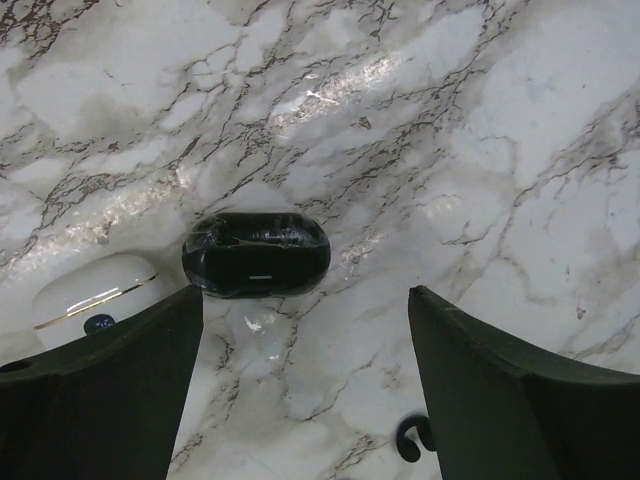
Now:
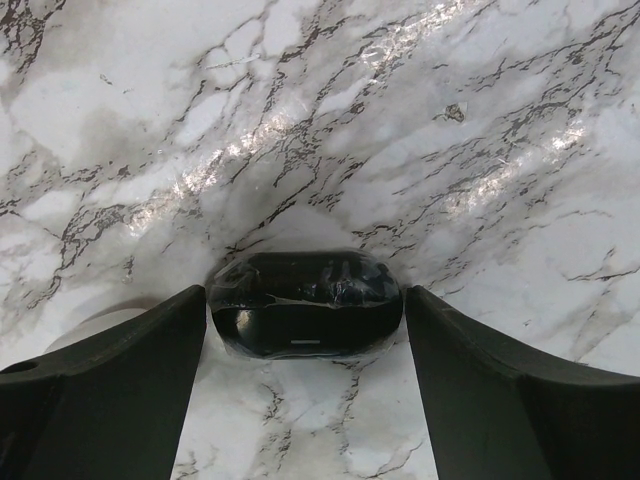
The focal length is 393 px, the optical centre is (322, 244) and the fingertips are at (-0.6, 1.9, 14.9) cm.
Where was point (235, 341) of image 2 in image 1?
[203, 278]
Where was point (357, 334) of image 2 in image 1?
[300, 272]
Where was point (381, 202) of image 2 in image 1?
[316, 182]
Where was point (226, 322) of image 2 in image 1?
[196, 262]
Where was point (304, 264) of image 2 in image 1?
[260, 216]
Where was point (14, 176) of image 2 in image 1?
[8, 143]
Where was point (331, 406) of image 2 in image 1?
[274, 353]
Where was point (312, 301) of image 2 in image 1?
[267, 242]
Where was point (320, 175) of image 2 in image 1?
[272, 159]
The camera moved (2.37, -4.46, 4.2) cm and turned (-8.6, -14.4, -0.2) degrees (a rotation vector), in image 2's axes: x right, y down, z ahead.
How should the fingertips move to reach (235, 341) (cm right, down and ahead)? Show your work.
In image 1: (203, 278)
Lens distortion: small
Corrected for the turn = (203, 278) rotated by (8.6, 14.4, 0.2) degrees = (305, 218)
Parallax in y = 218 - 341 = -123 px
Pixels from centre = 218 - 244 = -26 px
Depth = (focal length * move down - pixels from centre * move ahead) / parallax = (393 * (-4.46) - (-26) * 4.2) / (-123) = (-1752.78 - (-109.2)) / (-123) = -1643.58 / (-123) = 13.4 cm
Right of the camera = (x - centre x) * depth / focal length = (235 - 322) * 13.4 / 393 = -3.0 cm
Down from the camera = (y - centre y) * depth / focal length = (341 - 244) * 13.4 / 393 = 3.3 cm
From the fingertips = (right, down, depth) - fingertips = (-3.0, 3.3, 13.4) - (-0.6, 1.9, 14.9) = (-2.4, 1.4, -1.5) cm
Is that point where the fingertips would close? maybe
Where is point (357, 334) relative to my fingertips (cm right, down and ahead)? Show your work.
In image 1: (300, 272)
Lens distortion: small
Corrected for the turn = (300, 272) rotated by (8.6, 14.4, 0.2) degrees = (400, 213)
Parallax in y = 213 - 334 = -121 px
Pixels from centre = 213 - 244 = -31 px
Depth = (focal length * move down - pixels from centre * move ahead) / parallax = (393 * (-4.46) - (-31) * 4.2) / (-121) = (-1752.78 - (-130.2)) / (-121) = -1622.58 / (-121) = 13.4 cm
Right of the camera = (x - centre x) * depth / focal length = (357 - 322) * 13.4 / 393 = 1.2 cm
Down from the camera = (y - centre y) * depth / focal length = (334 - 244) * 13.4 / 393 = 3.1 cm
From the fingertips = (right, down, depth) - fingertips = (1.2, 3.1, 13.4) - (-0.6, 1.9, 14.9) = (1.8, 1.2, -1.5) cm
Is that point where the fingertips would close? yes
